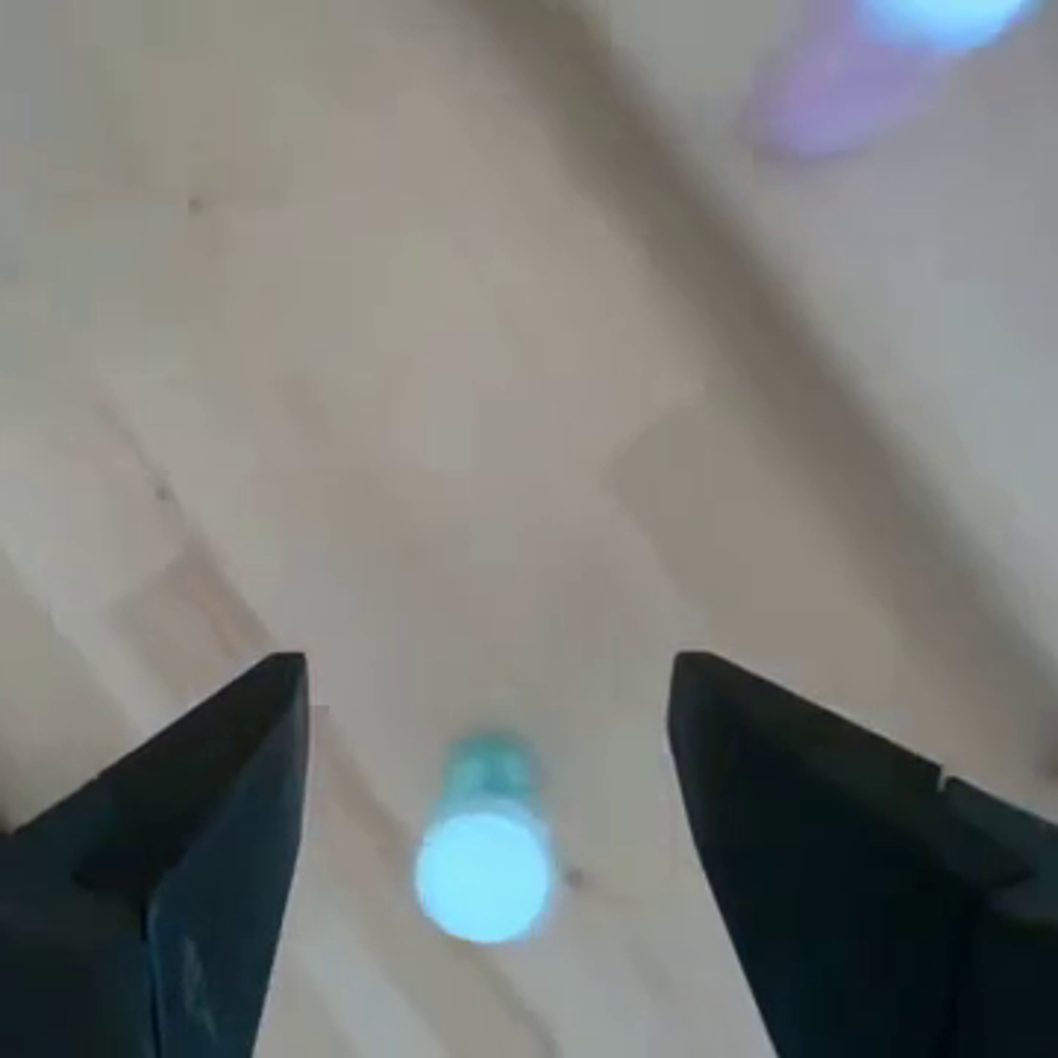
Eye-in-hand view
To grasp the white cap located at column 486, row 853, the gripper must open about 1.1 in.
